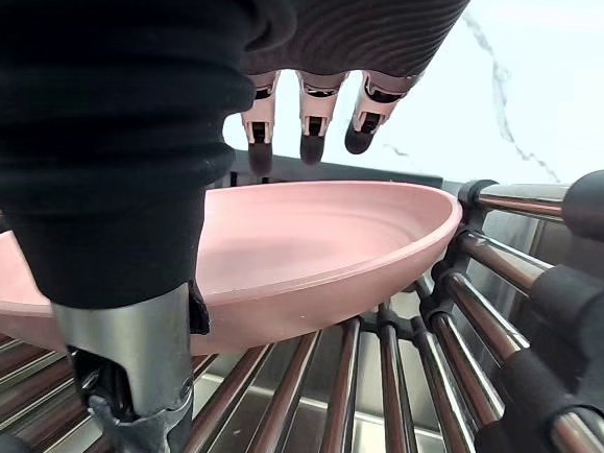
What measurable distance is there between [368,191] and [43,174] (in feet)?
0.662

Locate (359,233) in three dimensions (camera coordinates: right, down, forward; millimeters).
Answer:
(37, 5, 207)

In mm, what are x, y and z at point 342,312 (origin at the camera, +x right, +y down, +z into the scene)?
(11, 25, 90)

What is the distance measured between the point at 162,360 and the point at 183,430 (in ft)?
0.076

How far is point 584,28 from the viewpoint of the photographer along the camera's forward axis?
34.1 cm

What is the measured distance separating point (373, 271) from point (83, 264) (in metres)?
0.066

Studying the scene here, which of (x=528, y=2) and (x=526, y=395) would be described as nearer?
(x=526, y=395)

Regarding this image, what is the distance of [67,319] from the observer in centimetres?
5.7

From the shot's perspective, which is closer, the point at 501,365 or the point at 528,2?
the point at 501,365

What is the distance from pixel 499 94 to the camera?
1.179ft

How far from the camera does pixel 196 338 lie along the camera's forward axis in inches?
2.88

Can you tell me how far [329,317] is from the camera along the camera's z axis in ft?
0.291

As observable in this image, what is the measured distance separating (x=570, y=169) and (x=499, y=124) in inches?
3.37

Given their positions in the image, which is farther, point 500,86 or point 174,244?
point 500,86

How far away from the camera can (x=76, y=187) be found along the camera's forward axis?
0.142 ft

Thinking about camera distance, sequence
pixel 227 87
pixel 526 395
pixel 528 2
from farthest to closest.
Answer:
pixel 528 2 > pixel 526 395 > pixel 227 87

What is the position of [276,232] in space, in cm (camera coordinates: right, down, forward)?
(-2.0, 0.5, 24.3)

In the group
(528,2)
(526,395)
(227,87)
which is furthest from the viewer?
(528,2)

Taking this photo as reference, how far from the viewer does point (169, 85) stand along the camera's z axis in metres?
0.045

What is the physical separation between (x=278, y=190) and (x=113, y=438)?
0.226 metres

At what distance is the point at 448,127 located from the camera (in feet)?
1.216

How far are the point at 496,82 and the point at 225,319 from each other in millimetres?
406

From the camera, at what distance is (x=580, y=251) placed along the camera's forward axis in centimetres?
7.5
